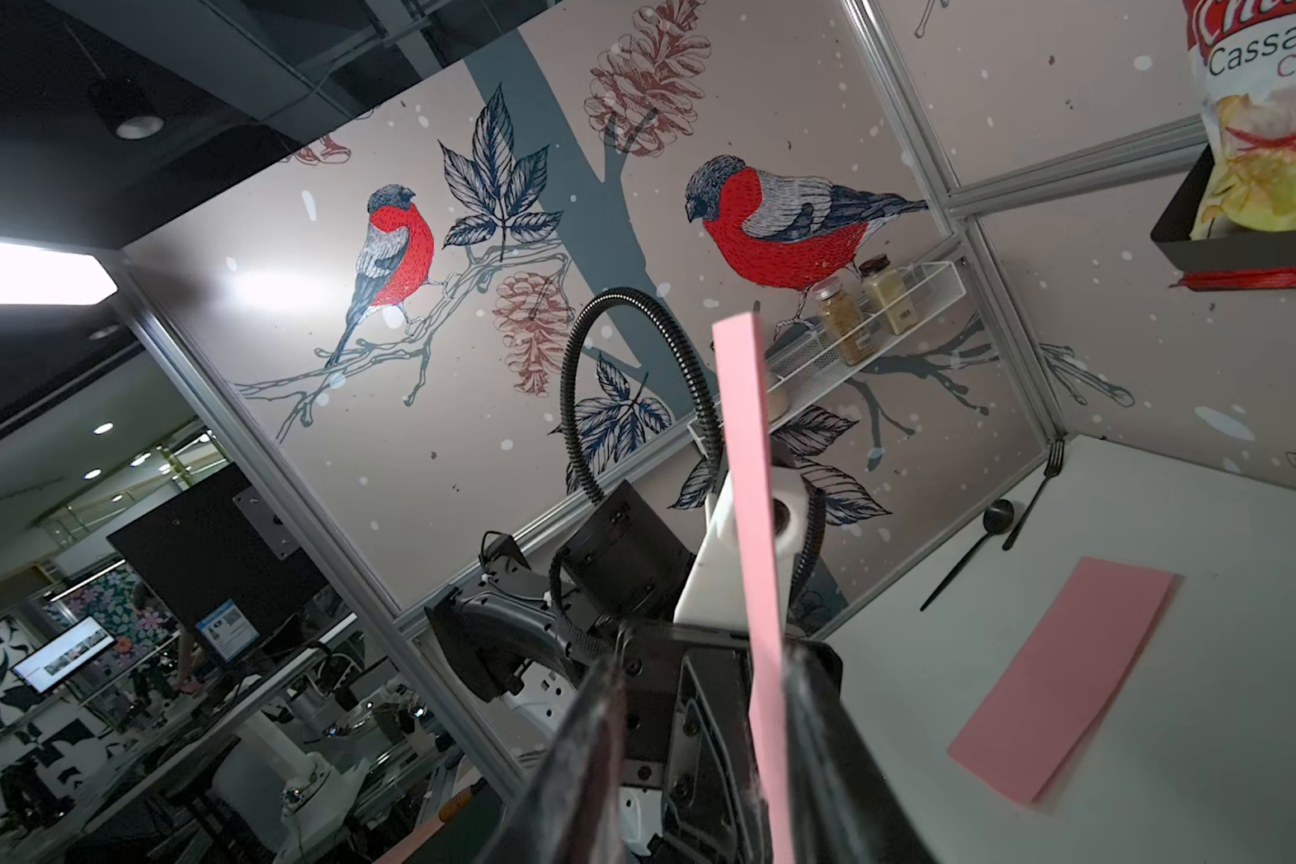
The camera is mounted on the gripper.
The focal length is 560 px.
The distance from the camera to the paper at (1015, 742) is 57.2 cm.
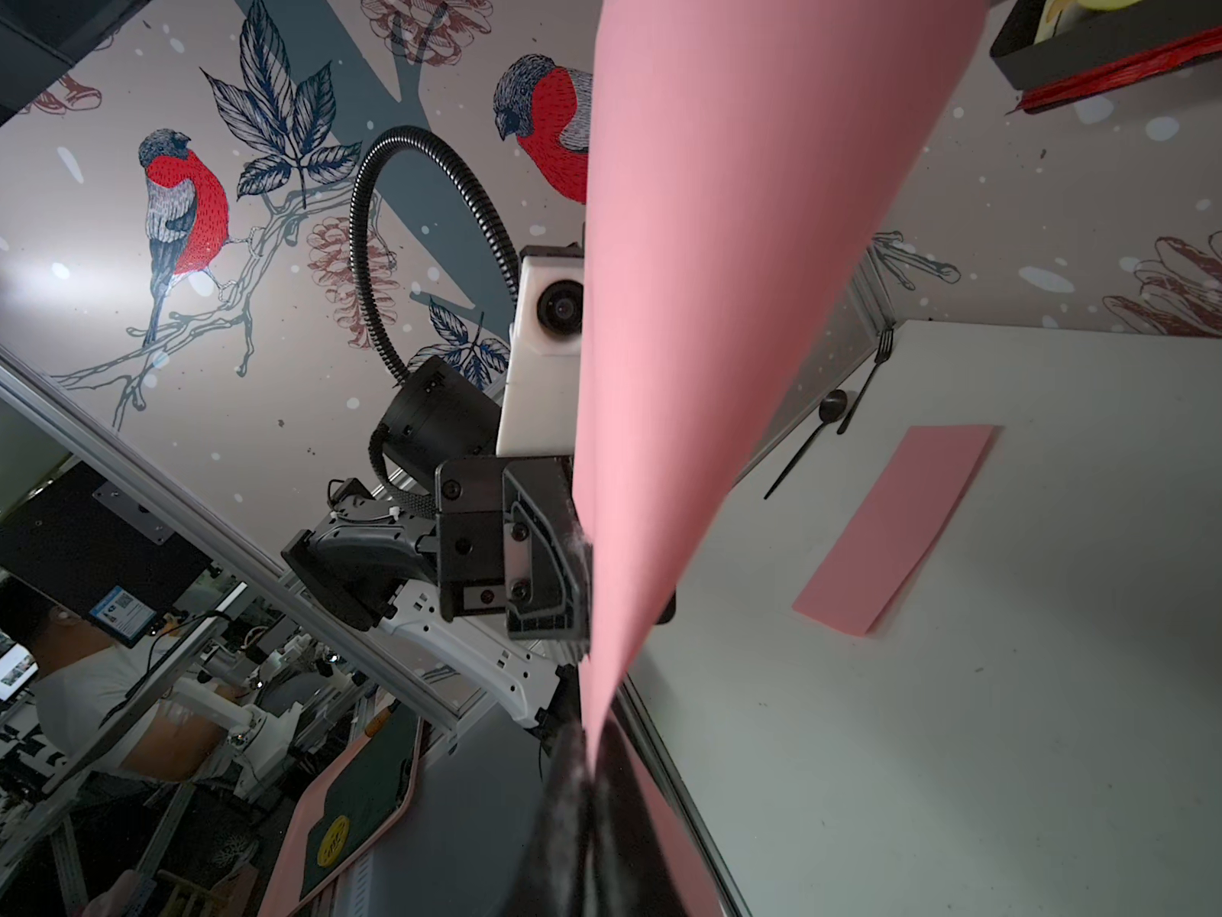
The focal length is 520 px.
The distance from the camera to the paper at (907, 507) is 62.1 cm.
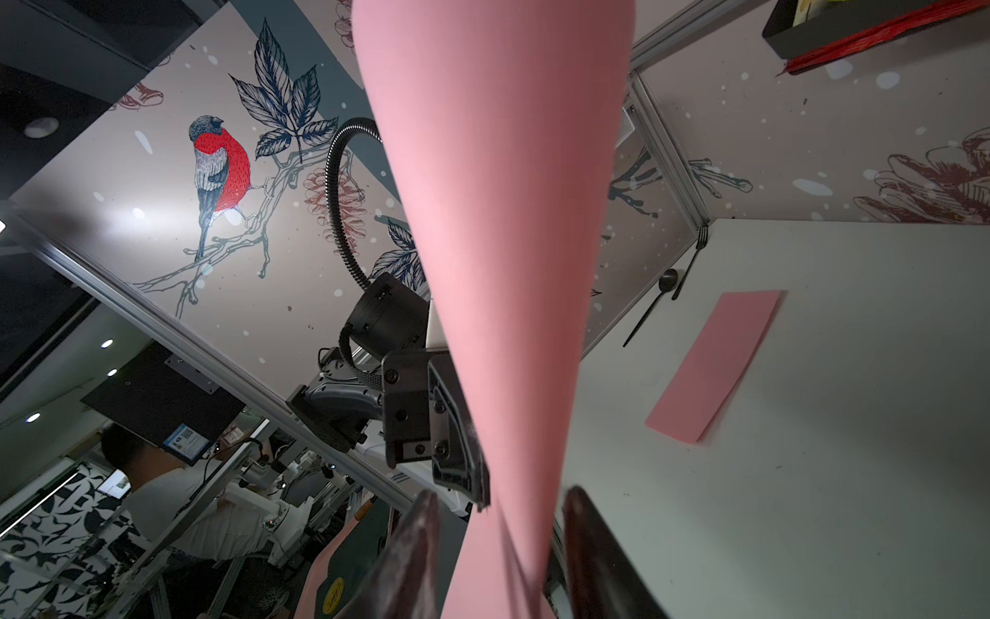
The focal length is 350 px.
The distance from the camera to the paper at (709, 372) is 58.7 cm.
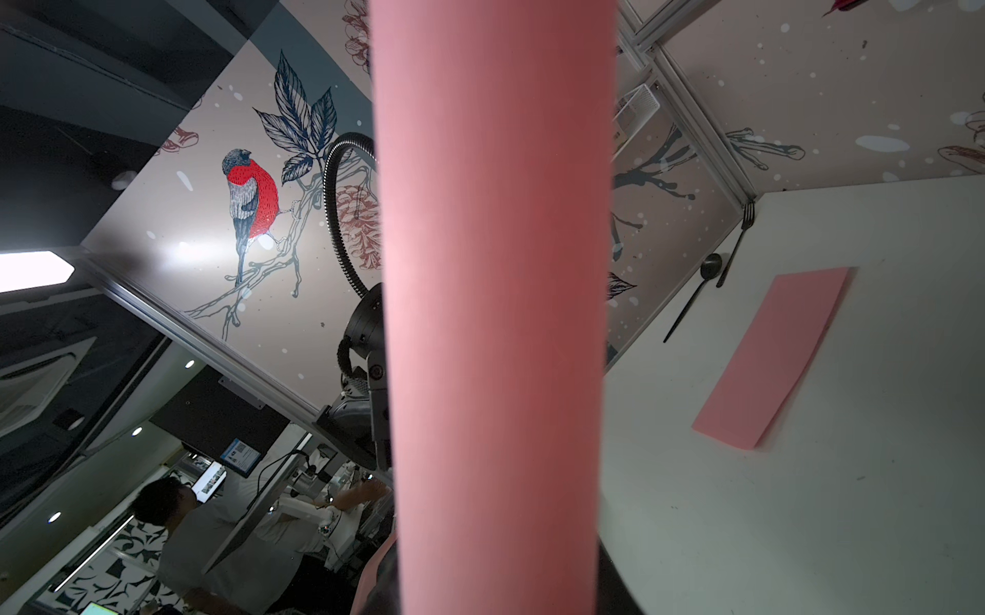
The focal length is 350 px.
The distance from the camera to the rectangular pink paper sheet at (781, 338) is 51.9 cm.
